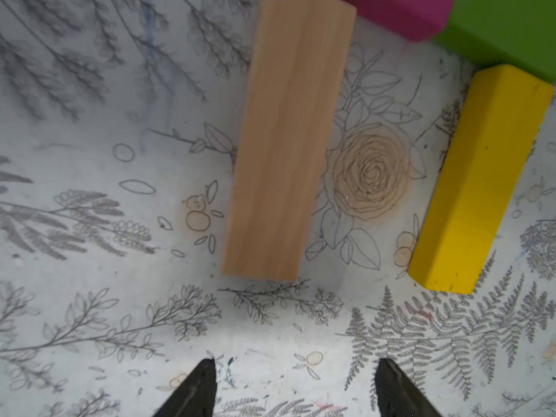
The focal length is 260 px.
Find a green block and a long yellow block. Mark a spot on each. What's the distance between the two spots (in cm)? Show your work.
Green block: pixel (523, 33), depth ≈ 9.7 cm
Long yellow block: pixel (508, 98), depth ≈ 10.3 cm
Gap in the image plane ≈ 2.0 cm
Depth gap = 10.3 − 9.7 = 0.6 cm
Total distance = √(gap in the image plane² + depth gap²) = √(2.0² + 0.6²) = 2.1 cm
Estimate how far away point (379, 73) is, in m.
0.10
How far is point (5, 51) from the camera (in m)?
0.07
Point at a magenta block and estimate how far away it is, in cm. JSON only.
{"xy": [415, 19], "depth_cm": 8.8}
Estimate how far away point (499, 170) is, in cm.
11.1
